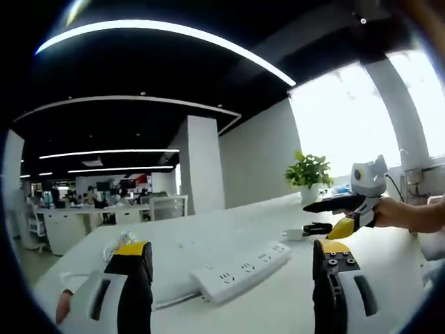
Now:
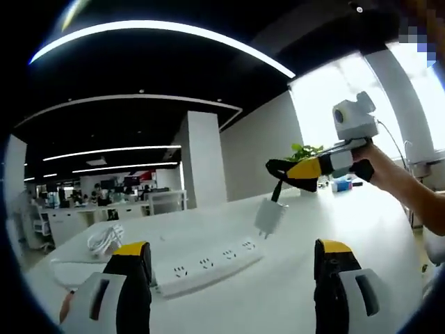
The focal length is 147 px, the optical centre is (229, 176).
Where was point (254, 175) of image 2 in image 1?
[252, 181]
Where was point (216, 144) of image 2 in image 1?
[215, 149]
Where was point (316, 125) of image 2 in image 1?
[314, 133]
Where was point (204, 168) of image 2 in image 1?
[203, 173]
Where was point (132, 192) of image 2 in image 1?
[128, 195]
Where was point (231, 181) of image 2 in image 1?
[228, 186]
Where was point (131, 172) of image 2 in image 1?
[127, 174]
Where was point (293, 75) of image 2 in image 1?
[294, 83]
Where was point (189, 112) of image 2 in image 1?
[189, 116]
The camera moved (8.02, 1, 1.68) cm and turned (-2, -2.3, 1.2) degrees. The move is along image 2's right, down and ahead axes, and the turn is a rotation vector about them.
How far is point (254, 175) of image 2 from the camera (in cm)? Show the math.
In image 1: (252, 181)
Lens distortion: small
With the camera's turn undone = (252, 181) rotated by (2, 2.3, -1.2) degrees = (258, 175)
Parallax in x = 258 - 254 = 4 px, too small to triangulate
Estimated depth ≈ 325.8 cm
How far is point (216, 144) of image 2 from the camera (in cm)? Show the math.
In image 1: (215, 149)
Lens distortion: small
With the camera's turn undone = (215, 149) rotated by (2, 2.3, -1.2) degrees = (220, 144)
Parallax in x = 220 - 216 = 4 px, too small to triangulate
Estimated depth ≈ 308.7 cm
